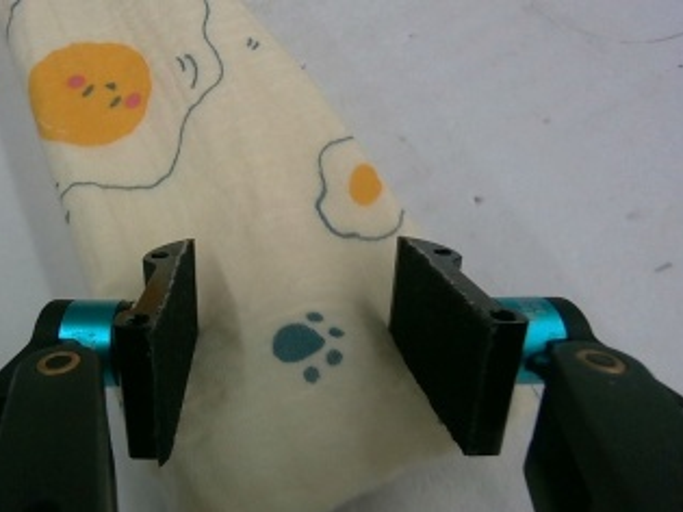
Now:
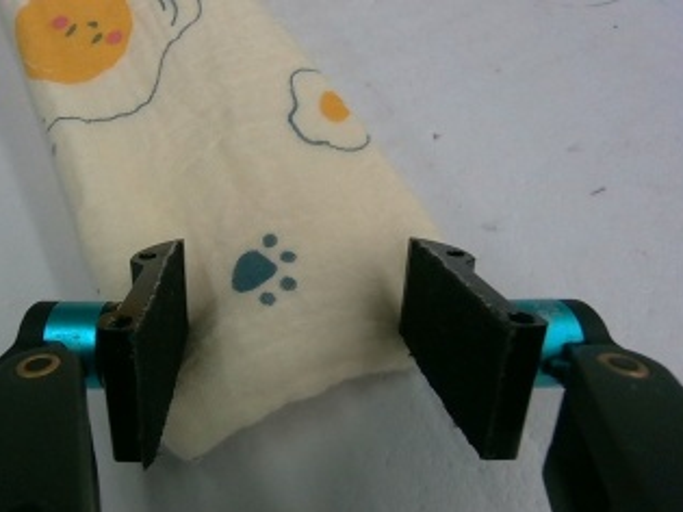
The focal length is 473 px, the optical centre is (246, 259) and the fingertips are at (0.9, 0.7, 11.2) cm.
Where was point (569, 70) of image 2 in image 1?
[627, 119]
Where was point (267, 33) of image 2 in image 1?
[295, 101]
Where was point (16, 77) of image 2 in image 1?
[32, 129]
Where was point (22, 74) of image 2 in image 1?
[36, 134]
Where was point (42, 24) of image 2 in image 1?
[57, 82]
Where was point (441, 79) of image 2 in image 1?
[482, 131]
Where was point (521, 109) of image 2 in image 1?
[573, 167]
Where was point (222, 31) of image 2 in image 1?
[245, 97]
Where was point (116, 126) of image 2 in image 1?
[135, 198]
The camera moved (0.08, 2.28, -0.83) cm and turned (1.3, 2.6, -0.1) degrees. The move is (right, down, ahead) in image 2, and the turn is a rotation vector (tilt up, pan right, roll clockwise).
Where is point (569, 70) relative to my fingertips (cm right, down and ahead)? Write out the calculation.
Same point in image 1: (627, 119)
Lens distortion: small
With the camera's turn undone = (627, 119) rotated by (-1.3, -2.6, 0.1) degrees = (591, 136)
Parallax in y = 136 - 70 = 66 px
Pixels from centre = 136 - 259 = -123 px
Depth = (focal length · move down - pixels from centre · move ahead) / parallax = (473 · 2.28 - (-123) · (-0.83)) / 66 = (1078.44 - 102.09) / 66 = 976.35 / 66 = 14.8 cm
Right of the camera = (x - centre x) · depth / focal length = (569 - 246) · 14.8 / 473 = 10.1 cm
Down from the camera = (y - centre y) · depth / focal length = (70 - 259) · 14.8 / 473 = -5.9 cm
Offset = (right, down, depth) - fingertips = (10.1, -5.9, 14.8) - (0.9, 0.7, 11.2) = (9.2, -6.6, 3.6) cm
Between the fingers? no
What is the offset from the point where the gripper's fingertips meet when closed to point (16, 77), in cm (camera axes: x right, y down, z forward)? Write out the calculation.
Same point in image 1: (32, 129)
Lens distortion: small
With the camera's turn undone = (32, 129) rotated by (-1.3, -2.6, 0.1) degrees = (7, 137)
Parallax in y = 137 - 77 = 60 px
Pixels from centre = 137 - 259 = -122 px
Depth = (focal length · move down - pixels from centre · move ahead) / parallax = (473 · 2.28 - (-122) · (-0.83)) / 60 = (1078.44 - 101.26) / 60 = 977.18 / 60 = 16.3 cm
Right of the camera = (x - centre x) · depth / focal length = (16 - 246) · 16.3 / 473 = -7.9 cm
Down from the camera = (y - centre y) · depth / focal length = (77 - 259) · 16.3 / 473 = -6.3 cm
Offset = (right, down, depth) - fingertips = (-7.9, -6.3, 16.3) - (0.9, 0.7, 11.2) = (-8.8, -7.0, 5.1) cm
Between the fingers? no
